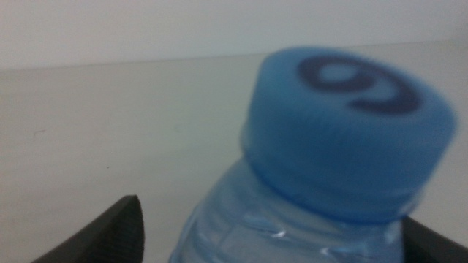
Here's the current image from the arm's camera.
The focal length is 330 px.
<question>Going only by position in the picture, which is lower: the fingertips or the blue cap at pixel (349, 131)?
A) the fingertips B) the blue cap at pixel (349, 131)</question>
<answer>A)</answer>
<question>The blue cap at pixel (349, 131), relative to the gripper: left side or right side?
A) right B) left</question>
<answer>A)</answer>
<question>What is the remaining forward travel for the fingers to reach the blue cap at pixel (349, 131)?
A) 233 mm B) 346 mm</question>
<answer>A)</answer>
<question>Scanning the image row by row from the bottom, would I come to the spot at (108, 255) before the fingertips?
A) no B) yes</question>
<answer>B)</answer>
